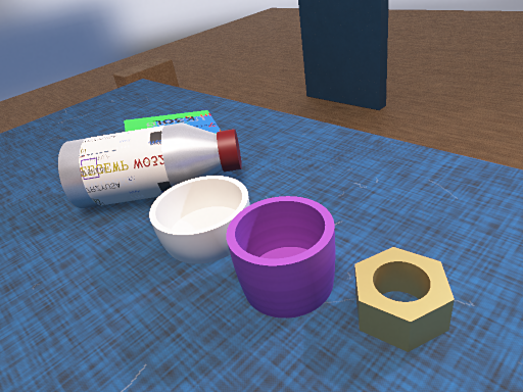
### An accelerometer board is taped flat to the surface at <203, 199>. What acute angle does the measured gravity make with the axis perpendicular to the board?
82°

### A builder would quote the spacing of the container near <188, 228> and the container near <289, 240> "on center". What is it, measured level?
3in

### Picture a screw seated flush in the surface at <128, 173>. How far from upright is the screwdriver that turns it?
73°

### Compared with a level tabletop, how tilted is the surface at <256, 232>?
88°

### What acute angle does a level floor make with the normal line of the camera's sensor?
34°

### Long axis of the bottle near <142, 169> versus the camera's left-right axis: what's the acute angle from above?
3°

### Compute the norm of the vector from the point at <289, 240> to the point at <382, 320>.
3in

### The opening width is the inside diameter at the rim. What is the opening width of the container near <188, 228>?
2in

